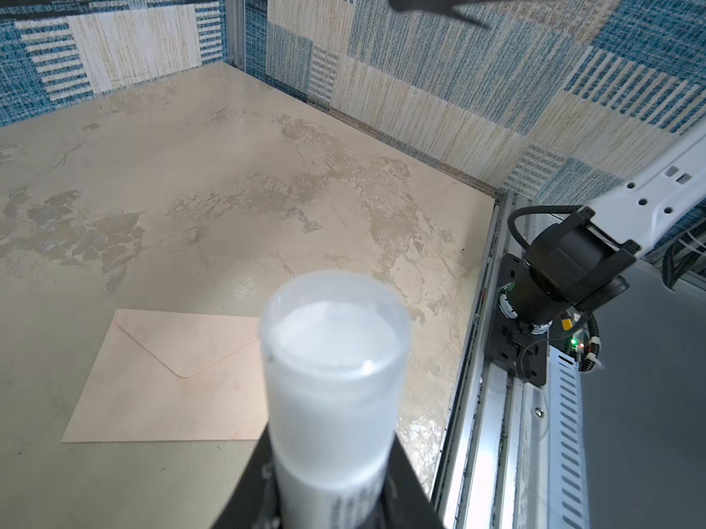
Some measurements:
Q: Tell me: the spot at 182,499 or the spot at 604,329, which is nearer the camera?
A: spot at 182,499
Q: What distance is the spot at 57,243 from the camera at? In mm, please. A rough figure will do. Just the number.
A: 312
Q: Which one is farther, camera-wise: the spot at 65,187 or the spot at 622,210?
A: spot at 65,187
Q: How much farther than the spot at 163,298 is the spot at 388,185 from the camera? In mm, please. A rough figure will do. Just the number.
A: 242
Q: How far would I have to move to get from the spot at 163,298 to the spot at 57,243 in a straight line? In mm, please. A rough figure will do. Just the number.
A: 142
